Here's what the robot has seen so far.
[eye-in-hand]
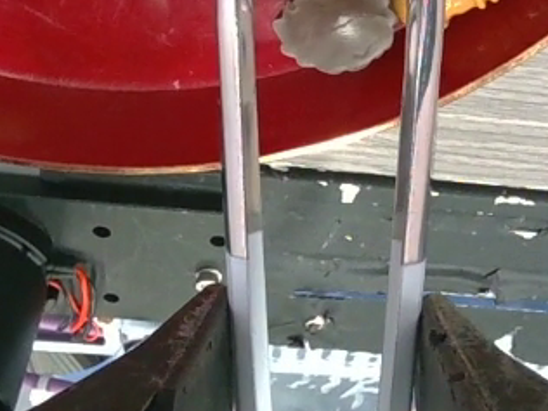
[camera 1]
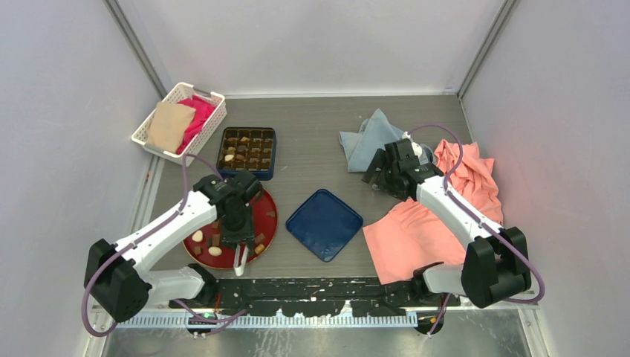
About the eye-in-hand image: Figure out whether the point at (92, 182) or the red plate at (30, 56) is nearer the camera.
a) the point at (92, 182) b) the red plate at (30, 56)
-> b
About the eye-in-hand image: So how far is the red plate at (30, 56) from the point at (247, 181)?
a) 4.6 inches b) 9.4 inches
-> a
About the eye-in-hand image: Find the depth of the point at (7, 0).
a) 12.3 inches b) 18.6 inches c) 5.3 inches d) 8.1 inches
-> d
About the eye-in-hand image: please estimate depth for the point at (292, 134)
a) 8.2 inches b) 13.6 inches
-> a
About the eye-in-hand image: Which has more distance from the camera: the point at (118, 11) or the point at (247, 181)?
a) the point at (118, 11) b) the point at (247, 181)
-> a
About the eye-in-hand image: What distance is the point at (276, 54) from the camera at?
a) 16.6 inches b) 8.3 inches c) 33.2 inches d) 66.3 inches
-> b
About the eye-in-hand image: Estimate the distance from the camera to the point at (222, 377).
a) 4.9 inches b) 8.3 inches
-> a
